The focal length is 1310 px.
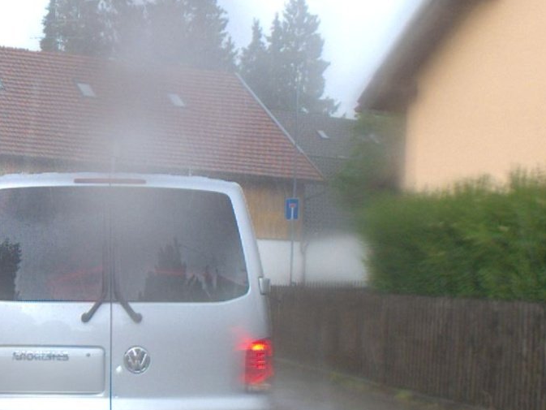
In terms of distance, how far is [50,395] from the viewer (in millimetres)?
6491

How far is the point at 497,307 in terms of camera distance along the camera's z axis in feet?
41.9

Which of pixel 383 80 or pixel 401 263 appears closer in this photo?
pixel 401 263

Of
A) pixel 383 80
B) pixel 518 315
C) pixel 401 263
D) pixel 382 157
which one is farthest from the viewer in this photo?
pixel 382 157

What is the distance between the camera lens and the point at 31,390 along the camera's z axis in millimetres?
6496

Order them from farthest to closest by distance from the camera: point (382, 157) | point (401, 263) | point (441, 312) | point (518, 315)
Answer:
point (382, 157), point (401, 263), point (441, 312), point (518, 315)

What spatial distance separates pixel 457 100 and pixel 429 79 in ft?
2.64

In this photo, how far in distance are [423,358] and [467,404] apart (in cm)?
127

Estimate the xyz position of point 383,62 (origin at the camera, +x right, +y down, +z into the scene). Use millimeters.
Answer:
(1694, -2119, 20959)

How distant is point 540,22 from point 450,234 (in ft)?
19.4

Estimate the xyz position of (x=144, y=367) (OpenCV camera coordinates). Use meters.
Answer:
(-0.65, 0.77, 6.52)

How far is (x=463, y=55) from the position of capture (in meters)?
20.3

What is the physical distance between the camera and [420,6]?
65.7 feet

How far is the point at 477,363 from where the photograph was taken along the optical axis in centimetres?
1310

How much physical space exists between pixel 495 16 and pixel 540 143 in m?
2.07

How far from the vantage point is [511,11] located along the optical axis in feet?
64.1

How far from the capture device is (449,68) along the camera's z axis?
20619 mm

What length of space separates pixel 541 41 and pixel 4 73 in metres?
32.6

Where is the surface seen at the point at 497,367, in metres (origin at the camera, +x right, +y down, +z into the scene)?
(2.12, 1.47, 12.73)

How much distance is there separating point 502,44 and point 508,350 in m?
8.09

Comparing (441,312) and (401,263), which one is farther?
(401,263)

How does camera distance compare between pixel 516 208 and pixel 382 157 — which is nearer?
pixel 516 208

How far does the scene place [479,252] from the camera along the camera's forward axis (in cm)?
1334
